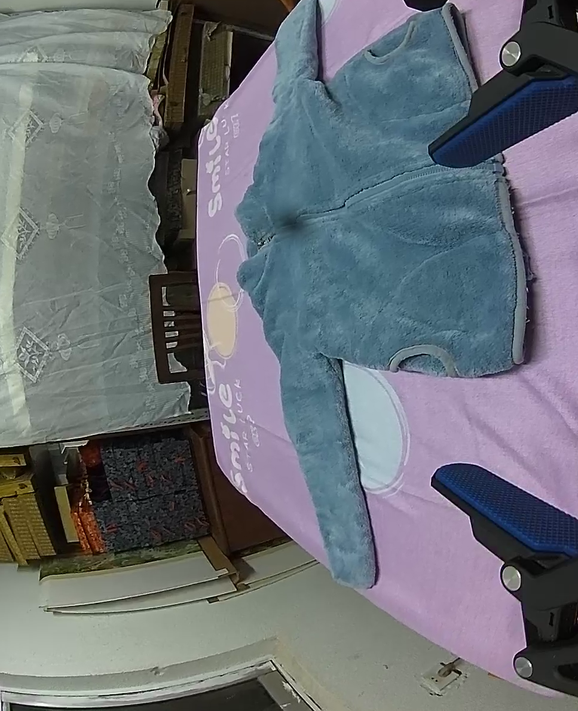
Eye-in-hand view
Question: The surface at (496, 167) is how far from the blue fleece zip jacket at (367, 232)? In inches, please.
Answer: 5.5

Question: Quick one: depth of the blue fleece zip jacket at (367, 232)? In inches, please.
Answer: 12.6

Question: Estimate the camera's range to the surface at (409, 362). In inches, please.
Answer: 10.7

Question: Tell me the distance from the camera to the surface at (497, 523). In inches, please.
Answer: 2.9

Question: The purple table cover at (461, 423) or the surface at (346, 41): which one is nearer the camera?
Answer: purple table cover at (461, 423)

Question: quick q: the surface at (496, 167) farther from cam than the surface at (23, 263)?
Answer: No

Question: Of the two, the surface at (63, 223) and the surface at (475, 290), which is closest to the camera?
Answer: surface at (475, 290)

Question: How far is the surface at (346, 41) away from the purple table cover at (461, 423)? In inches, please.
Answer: 17.4

